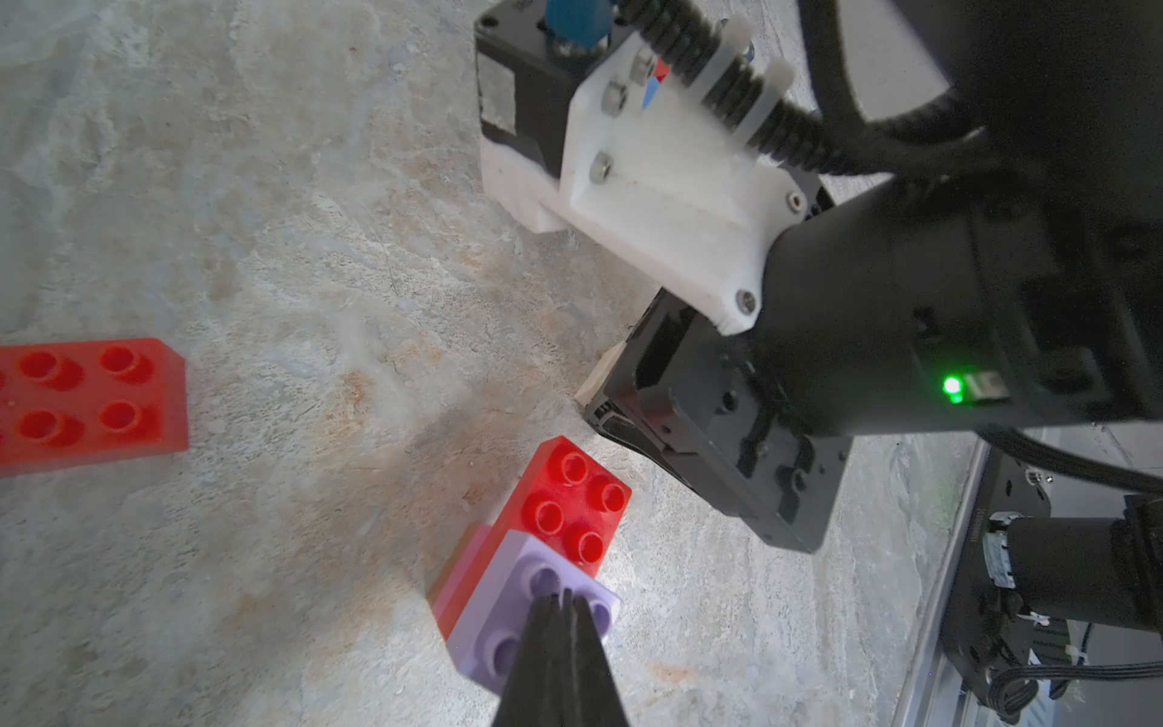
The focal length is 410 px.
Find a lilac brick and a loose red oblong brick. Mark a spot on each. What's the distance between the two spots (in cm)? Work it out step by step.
Lilac brick: at (503, 610), depth ~ 9.9 cm
Loose red oblong brick: at (88, 403), depth ~ 11.0 cm
Gap across the image ~ 12.3 cm
Depth gap = 11.0 - 9.9 = 1.1 cm
Total distance = sqrt(gap across the image**2 + depth gap**2) = sqrt(12.3**2 + 1.1**2) = 12.3 cm
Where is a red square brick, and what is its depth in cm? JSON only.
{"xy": [576, 503], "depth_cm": 13.6}
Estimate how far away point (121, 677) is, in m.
0.112
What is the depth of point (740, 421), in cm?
10.6
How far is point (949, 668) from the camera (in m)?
0.261
